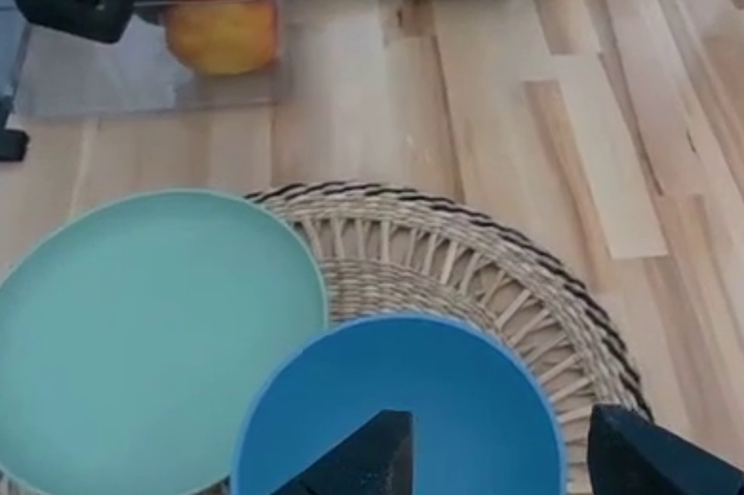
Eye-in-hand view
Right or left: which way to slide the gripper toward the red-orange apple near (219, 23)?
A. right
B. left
B.
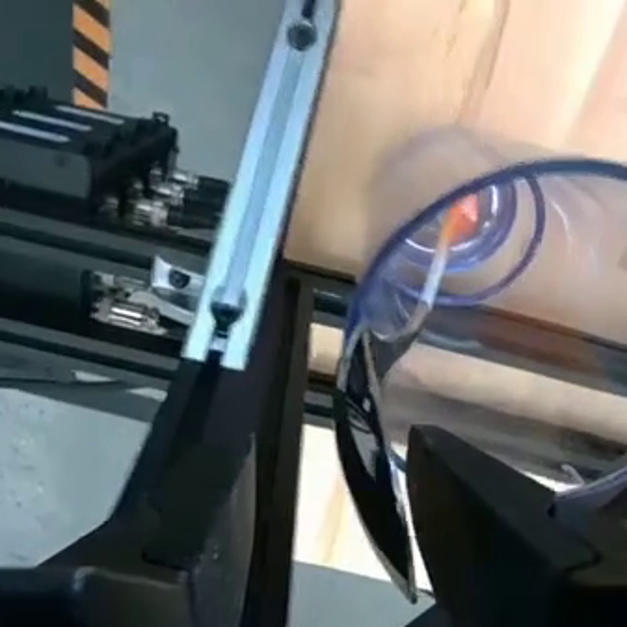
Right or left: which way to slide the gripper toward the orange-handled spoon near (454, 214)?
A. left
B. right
B.
